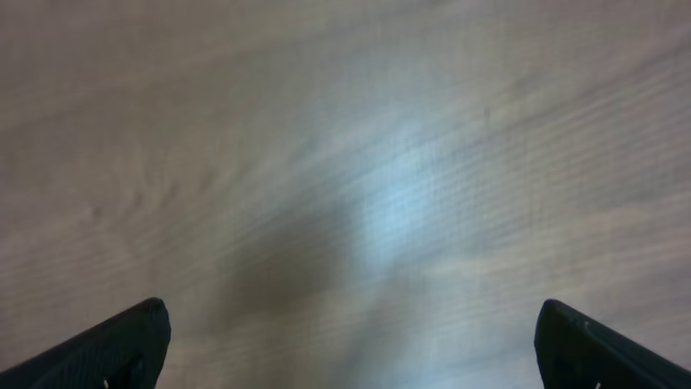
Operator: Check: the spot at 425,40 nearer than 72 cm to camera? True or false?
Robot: true
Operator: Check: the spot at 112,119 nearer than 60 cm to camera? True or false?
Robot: true
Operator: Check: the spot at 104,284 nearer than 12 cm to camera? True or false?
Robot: false
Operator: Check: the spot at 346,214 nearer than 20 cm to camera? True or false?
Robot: false
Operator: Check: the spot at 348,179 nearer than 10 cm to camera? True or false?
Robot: false
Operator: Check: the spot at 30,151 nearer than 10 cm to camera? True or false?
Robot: false
